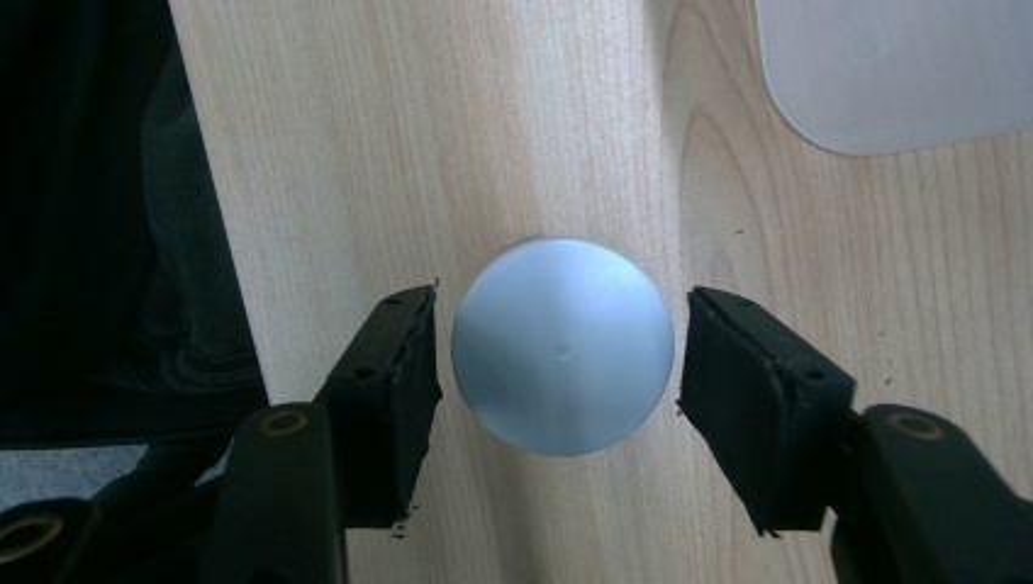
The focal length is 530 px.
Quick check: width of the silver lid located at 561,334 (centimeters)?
3.9

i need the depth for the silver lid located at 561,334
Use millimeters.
95

